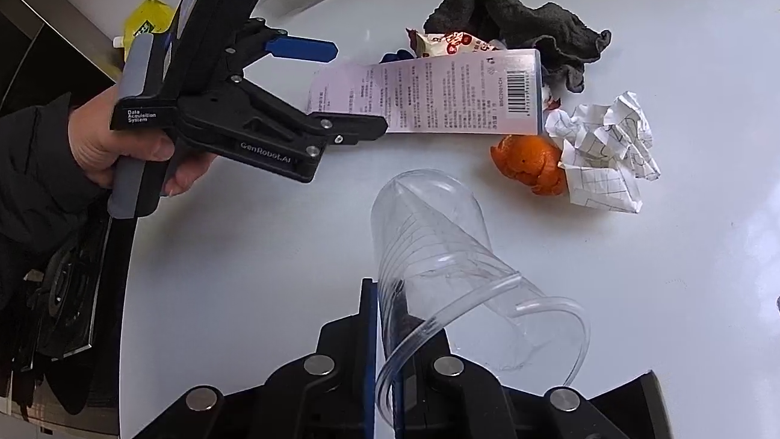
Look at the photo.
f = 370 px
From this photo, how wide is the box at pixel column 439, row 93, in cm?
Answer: 5.4
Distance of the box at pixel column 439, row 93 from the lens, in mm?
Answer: 242
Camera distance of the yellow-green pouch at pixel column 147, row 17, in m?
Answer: 0.460
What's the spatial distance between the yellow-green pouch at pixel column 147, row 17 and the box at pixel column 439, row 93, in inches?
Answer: 20.9
